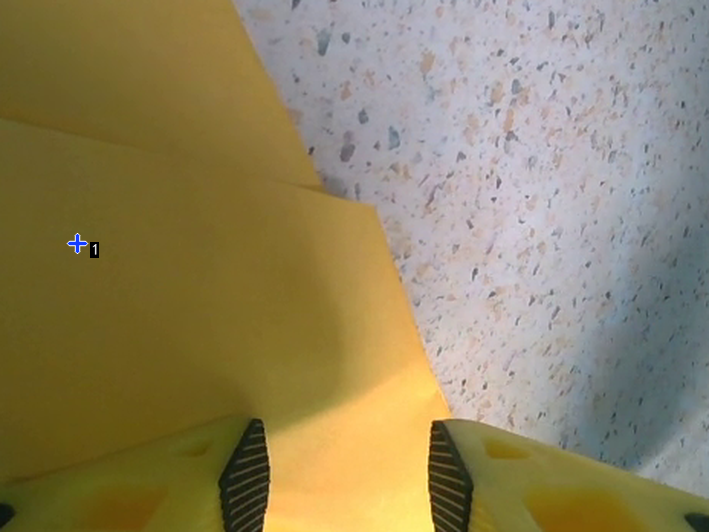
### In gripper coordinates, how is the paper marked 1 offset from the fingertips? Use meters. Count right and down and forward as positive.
(-0.032, -0.039, -0.007)

